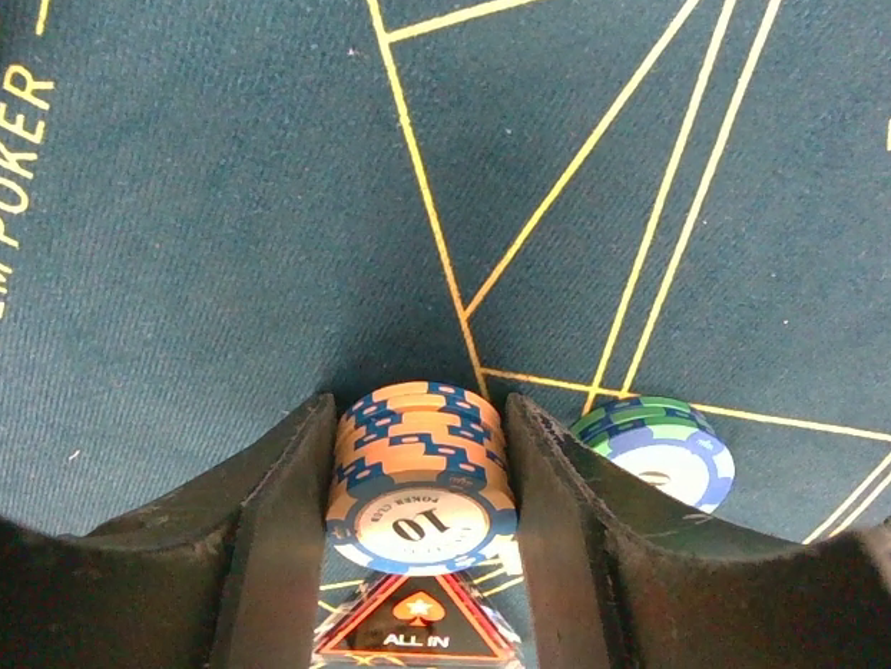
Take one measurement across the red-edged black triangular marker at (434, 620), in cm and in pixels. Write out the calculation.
True size ≈ 4.9 cm
Opposite edges: (333, 618), (496, 622)
Apparent size = √((496 − 333)² + (622 − 618)²) = 163 px
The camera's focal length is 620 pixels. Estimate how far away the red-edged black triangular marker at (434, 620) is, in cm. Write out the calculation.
Depth = focal length × true size ÷ apparent size = 620 × 4.9 ÷ 163 = 18.6 cm
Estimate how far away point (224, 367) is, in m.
0.142
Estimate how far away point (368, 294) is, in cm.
13.1
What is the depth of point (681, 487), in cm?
14.9
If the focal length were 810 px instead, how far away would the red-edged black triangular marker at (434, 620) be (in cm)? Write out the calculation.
Depth = focal length × true size ÷ apparent size = 810 × 4.9 ÷ 163 = 24.3 cm
